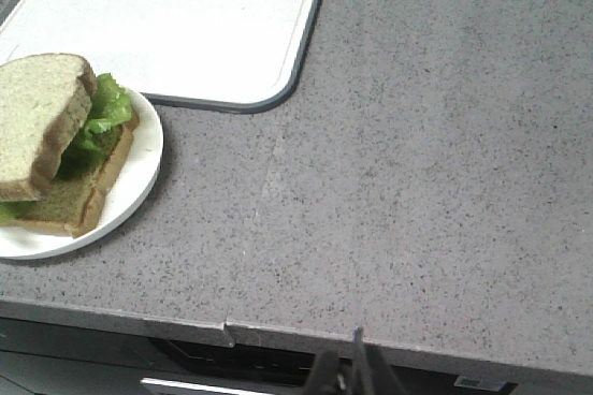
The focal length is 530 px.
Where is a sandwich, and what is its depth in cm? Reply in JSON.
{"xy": [68, 118], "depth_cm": 37.9}
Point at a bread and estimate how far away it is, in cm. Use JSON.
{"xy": [48, 88], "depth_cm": 39.4}
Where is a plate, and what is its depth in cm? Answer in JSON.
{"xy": [19, 244], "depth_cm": 39.8}
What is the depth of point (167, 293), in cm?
38.3
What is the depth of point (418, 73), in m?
0.49
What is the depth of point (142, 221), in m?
0.41
